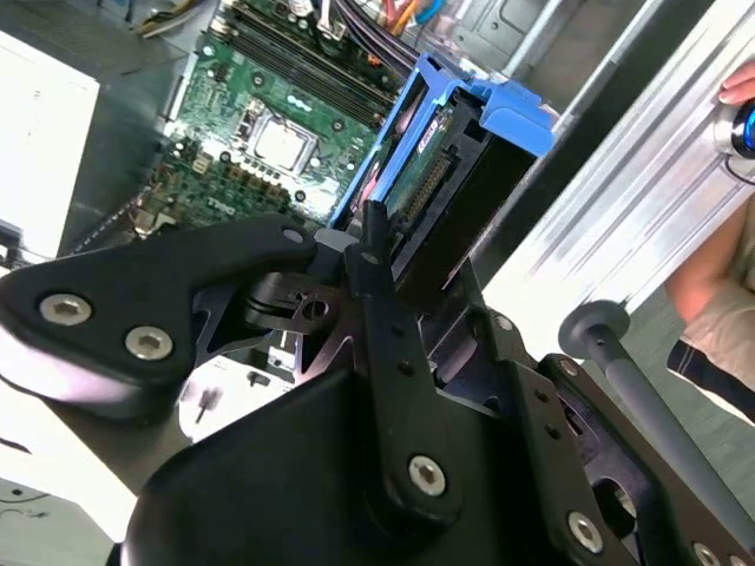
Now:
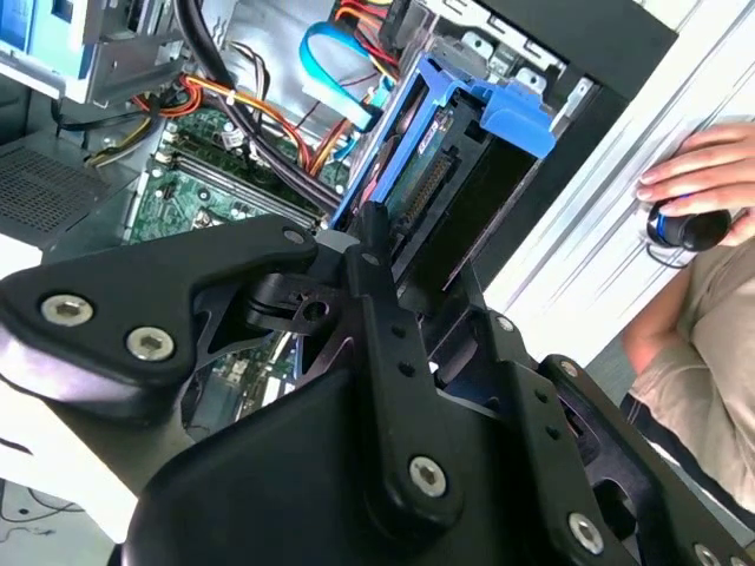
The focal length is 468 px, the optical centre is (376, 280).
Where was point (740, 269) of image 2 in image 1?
out of view
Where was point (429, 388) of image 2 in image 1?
on the gripper
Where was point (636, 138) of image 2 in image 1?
[727, 31]
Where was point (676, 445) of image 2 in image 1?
[737, 389]
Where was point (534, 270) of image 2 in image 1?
[602, 187]
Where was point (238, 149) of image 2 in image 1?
[303, 20]
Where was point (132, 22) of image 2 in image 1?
out of view
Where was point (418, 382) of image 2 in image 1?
on the gripper
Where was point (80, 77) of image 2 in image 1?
out of view
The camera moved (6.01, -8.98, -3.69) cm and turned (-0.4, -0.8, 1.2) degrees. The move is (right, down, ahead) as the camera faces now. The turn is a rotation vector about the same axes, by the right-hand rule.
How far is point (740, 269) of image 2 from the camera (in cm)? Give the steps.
Match in image 1: out of view, so can't triangulate
Estimated depth ≈ 60.4 cm
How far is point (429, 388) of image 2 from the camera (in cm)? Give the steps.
Match in image 1: it moves with the camera, so can't triangulate
Estimated depth ≈ 8.1 cm
